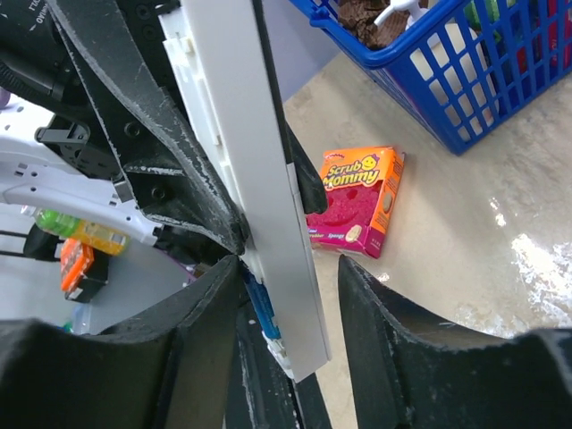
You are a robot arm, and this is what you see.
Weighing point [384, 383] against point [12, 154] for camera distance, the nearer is point [384, 383].
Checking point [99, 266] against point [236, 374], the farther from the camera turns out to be point [99, 266].
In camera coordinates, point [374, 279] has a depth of 11.2 cm.
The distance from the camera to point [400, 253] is 41.4 cm.
